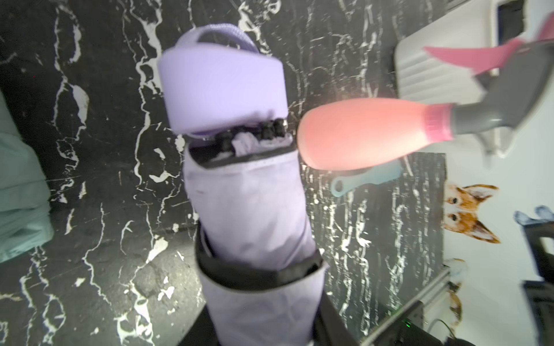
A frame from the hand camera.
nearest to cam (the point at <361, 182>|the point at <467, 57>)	point at <467, 57>
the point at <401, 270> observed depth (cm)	42.9
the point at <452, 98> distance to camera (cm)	31.2
